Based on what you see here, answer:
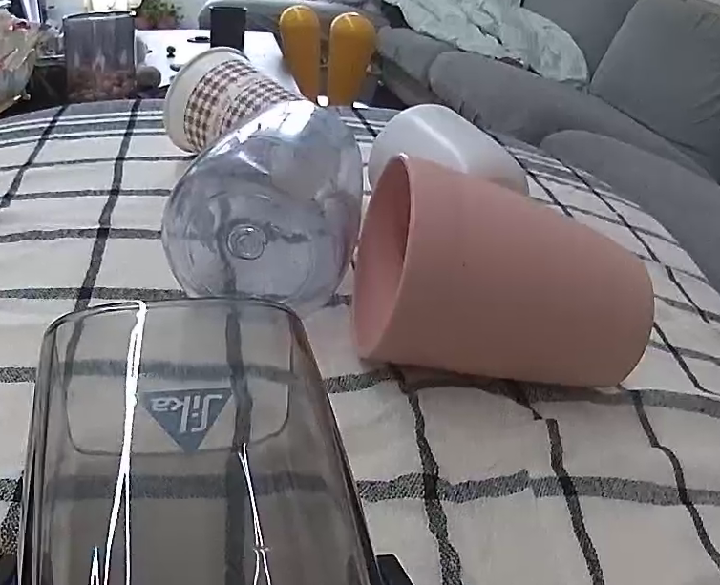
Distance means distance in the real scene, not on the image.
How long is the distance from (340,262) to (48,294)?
120 millimetres

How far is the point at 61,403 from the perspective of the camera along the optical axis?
0.108 m

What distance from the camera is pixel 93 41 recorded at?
69.6cm

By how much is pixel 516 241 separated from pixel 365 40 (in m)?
1.190

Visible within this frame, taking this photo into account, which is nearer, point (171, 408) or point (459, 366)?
point (171, 408)

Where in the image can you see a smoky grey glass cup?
(196,540)

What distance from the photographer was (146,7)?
163.91 inches

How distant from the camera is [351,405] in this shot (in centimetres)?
19.5

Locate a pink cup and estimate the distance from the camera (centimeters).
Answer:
[491, 272], 18.5 centimeters

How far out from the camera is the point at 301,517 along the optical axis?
99 millimetres

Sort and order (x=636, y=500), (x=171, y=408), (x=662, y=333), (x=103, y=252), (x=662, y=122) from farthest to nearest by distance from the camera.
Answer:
1. (x=662, y=122)
2. (x=662, y=333)
3. (x=103, y=252)
4. (x=636, y=500)
5. (x=171, y=408)

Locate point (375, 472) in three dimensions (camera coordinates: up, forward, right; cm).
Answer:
(-5.4, 17.2, 0.6)

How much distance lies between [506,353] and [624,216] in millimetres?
304

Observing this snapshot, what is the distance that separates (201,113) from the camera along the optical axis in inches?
12.59

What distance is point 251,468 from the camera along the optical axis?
104 millimetres

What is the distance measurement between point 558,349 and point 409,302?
62mm

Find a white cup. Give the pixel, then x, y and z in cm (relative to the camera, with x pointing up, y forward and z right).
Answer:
[442,150], at (7.0, 28.3, 4.3)

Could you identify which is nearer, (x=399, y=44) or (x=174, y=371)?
(x=174, y=371)

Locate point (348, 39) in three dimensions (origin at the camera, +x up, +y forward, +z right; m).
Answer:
(0.571, 1.245, 0.005)

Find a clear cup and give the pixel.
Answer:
(265, 217)

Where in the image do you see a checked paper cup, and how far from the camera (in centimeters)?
[222, 95], 31.4 centimeters

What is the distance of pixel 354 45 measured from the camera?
1.253 meters
